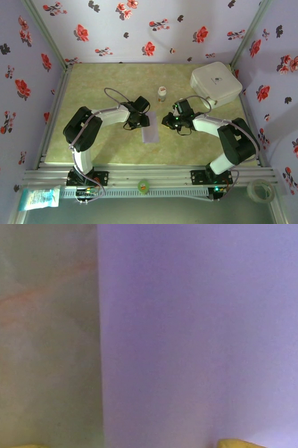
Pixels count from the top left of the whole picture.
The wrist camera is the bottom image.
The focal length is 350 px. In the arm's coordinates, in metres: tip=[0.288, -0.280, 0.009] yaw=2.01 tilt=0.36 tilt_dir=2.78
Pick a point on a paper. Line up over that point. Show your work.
Paper: at (240, 289)
Spot straight below the gripper: (128, 434)
Offset right in the picture ~ 0.029 m
Offset up in the picture ~ 0.040 m
Picture right, in the arm's axes = (cos(yaw), sin(yaw)) = (cos(2.01), sin(2.01)) = (-0.425, 0.905)
Picture up, in the arm's axes = (-sin(yaw), cos(yaw)) = (-0.905, -0.425)
Move = offset right * picture right + offset up * picture up = 0.029 * (-0.425, 0.905) + 0.040 * (-0.905, -0.425) = (-0.049, 0.009) m
Goal = tip + move = (0.288, -0.280) + (-0.049, 0.009) = (0.239, -0.271) m
Distance to move = sqrt((-0.049)**2 + 0.009**2) = 0.050 m
Lined up before moving (within 0.02 m)? 0.050 >= 0.02, so no
